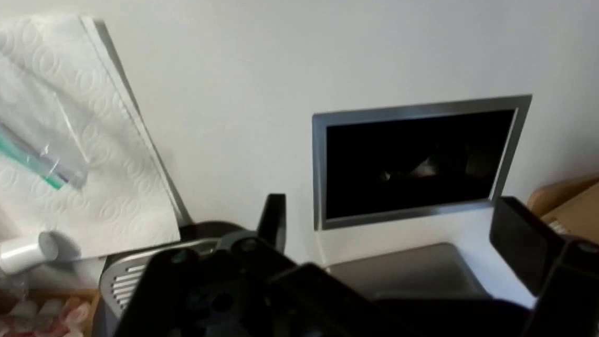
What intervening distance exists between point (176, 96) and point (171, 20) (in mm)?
72

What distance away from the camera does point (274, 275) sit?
0.096 metres

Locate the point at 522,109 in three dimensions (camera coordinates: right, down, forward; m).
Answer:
(0.269, -0.071, 0.453)

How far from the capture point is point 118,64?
0.357m

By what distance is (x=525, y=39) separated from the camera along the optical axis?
0.397m

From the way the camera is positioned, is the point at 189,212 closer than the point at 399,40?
No

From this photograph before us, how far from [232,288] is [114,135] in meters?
0.329

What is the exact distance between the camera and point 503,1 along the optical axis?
0.369 meters

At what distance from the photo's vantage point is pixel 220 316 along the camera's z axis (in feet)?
0.387

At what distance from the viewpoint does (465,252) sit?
0.611 meters

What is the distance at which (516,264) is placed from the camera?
0.137m

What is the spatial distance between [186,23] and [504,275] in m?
0.638

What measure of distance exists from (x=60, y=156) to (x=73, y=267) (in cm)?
16.8

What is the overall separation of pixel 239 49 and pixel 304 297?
12.43 inches

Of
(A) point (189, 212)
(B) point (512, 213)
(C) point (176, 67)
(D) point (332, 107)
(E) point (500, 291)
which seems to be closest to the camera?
(B) point (512, 213)

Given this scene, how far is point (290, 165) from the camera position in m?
0.446

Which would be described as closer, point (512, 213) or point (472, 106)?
point (512, 213)

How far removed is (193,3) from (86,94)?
132 mm

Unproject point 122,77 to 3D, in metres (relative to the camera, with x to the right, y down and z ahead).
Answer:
(-0.163, -0.084, 0.365)

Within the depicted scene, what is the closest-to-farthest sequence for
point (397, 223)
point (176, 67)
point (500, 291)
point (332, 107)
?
point (176, 67), point (332, 107), point (397, 223), point (500, 291)

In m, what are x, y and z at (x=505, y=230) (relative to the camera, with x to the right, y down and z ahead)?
(0.079, 0.024, 0.145)

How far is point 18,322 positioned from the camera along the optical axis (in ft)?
1.574

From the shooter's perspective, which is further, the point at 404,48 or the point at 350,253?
the point at 350,253
